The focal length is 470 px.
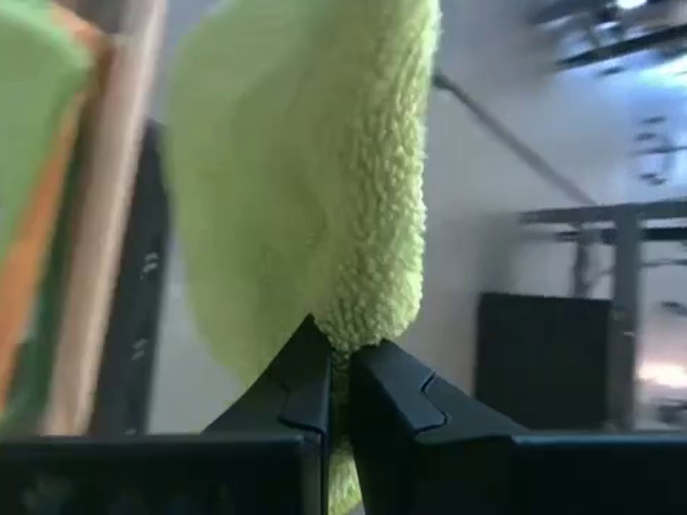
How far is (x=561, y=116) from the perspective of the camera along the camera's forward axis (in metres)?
2.690

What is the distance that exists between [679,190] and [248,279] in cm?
334.6

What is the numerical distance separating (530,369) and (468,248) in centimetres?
59.5

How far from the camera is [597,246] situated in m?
2.668

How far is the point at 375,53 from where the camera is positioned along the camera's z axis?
8.1 cm

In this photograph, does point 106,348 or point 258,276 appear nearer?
point 258,276

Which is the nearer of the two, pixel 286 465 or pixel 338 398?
pixel 286 465

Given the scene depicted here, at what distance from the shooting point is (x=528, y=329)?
83.93 inches

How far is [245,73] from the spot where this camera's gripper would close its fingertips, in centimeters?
6.7

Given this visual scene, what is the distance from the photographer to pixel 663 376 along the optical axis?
2.407 metres

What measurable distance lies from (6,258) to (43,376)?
91 millimetres

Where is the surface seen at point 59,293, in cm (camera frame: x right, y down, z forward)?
(-14.5, 1.9, 22.3)

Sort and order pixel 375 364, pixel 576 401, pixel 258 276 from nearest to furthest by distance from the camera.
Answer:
pixel 375 364, pixel 258 276, pixel 576 401

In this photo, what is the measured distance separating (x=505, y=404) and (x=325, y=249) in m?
2.280

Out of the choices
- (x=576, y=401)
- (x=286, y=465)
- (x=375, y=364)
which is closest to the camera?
(x=286, y=465)

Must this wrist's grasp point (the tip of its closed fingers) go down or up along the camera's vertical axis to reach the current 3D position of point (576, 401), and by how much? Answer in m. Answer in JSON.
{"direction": "down", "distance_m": 0.564}

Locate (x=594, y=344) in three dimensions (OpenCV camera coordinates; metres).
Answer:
(0.999, 0.346, 1.948)

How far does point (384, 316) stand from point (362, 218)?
1.9 cm

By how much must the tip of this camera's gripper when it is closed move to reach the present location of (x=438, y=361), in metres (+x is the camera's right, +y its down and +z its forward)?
(0.405, 0.430, 1.943)

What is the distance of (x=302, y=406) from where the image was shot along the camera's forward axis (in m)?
0.064

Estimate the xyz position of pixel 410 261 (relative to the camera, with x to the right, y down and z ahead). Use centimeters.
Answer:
(1.2, 0.1, 9.1)

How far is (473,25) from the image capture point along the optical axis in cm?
213.7

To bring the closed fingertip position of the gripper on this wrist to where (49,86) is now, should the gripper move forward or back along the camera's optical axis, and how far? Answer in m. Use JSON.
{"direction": "forward", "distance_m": 0.037}

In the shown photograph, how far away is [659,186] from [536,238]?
846mm

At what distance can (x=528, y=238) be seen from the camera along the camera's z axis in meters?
2.660

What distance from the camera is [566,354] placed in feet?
6.613

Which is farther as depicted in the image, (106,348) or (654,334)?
(654,334)
